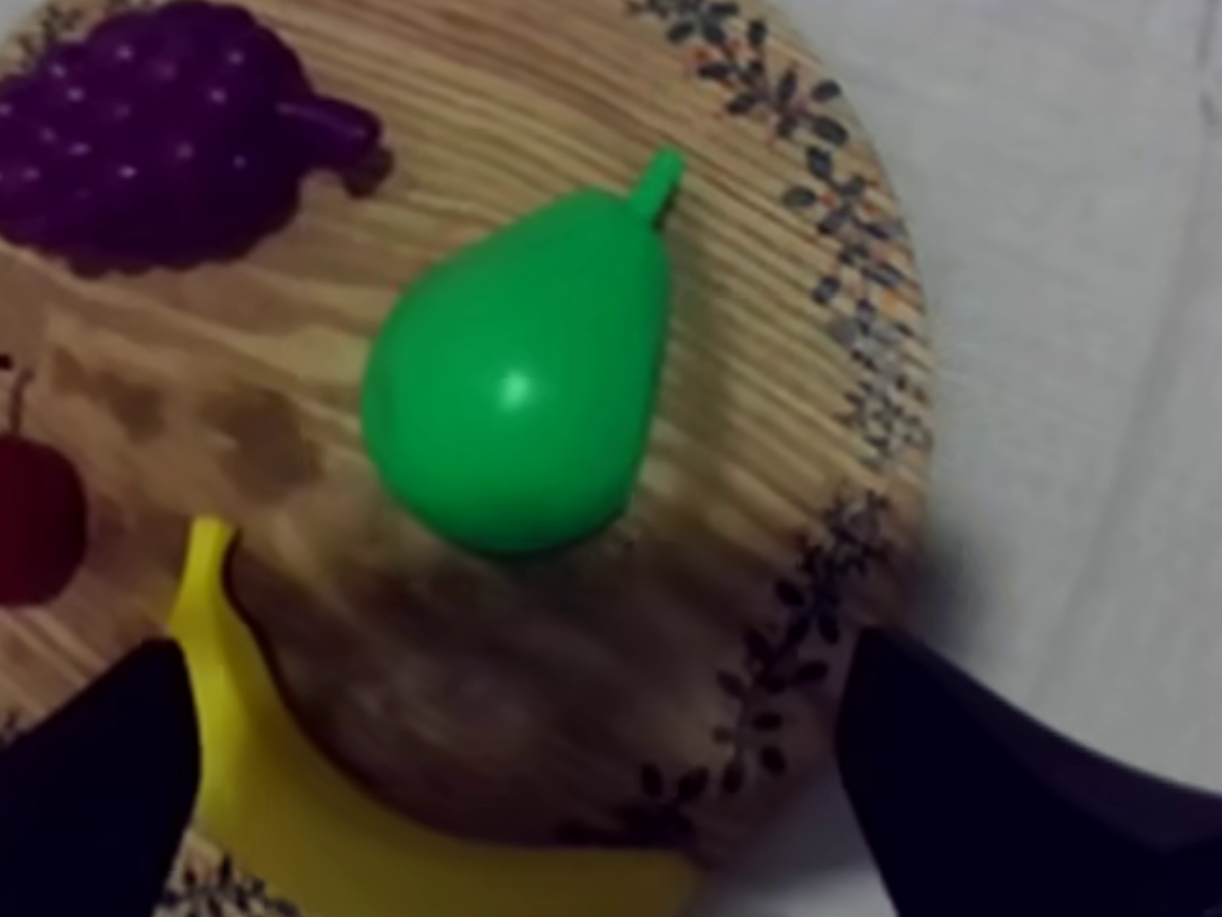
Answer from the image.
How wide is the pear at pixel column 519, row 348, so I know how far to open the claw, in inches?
About 2.4in
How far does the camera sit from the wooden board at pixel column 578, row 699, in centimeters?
About 24.9cm
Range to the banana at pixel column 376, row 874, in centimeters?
About 21.8cm
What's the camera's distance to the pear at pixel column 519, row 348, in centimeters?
About 19.8cm
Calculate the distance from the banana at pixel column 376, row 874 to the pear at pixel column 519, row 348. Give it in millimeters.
About 126mm
